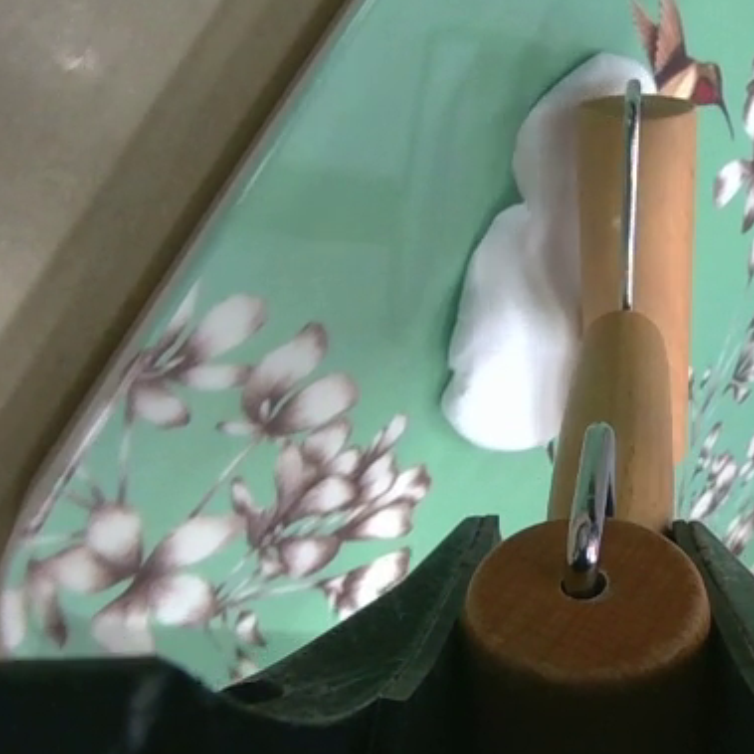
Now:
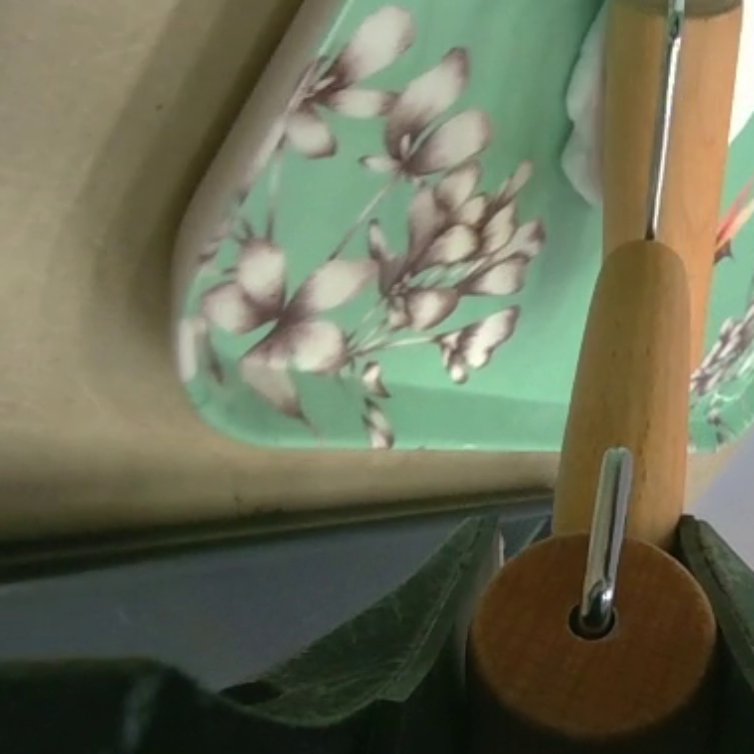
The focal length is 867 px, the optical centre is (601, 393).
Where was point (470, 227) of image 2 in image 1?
[345, 478]
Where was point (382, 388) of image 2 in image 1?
[258, 637]
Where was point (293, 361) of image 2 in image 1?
[154, 615]
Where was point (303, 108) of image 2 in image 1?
[151, 384]
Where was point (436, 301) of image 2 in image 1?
[314, 548]
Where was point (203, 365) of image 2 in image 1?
[38, 628]
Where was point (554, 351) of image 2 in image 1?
hidden
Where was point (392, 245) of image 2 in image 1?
[259, 500]
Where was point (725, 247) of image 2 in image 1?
hidden
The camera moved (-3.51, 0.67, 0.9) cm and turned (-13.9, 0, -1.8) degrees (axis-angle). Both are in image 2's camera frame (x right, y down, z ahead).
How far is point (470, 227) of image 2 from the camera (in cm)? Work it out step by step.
Same point in image 1: (345, 478)
Lens distortion: small
Without the rotation = (345, 478) rotated by (13.9, 0, 1.8) degrees = (344, 258)
Disparity in x = 344 - 470 = -126 px
Pixels from centre = 344 - 601 = -257 px
Depth = (focal length * move right - pixels from centre * move ahead) / disparity = (867 * (-3.51) - (-257) * 0.9) / (-126) = (-3043.17 - (-231.3)) / (-126) = -2811.87 / (-126) = 22.3 cm
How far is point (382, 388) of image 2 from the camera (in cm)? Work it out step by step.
Same point in image 1: (258, 637)
Lens distortion: small
Without the rotation = (258, 637) rotated by (13.9, 0, 1.8) degrees = (266, 410)
Disparity in x = 266 - 382 = -116 px
Pixels from centre = 266 - 601 = -335 px
Depth = (focal length * move right - pixels from centre * move ahead) / disparity = (867 * (-3.51) - (-335) * 0.9) / (-116) = (-3043.17 - (-301.5)) / (-116) = -2741.67 / (-116) = 23.6 cm
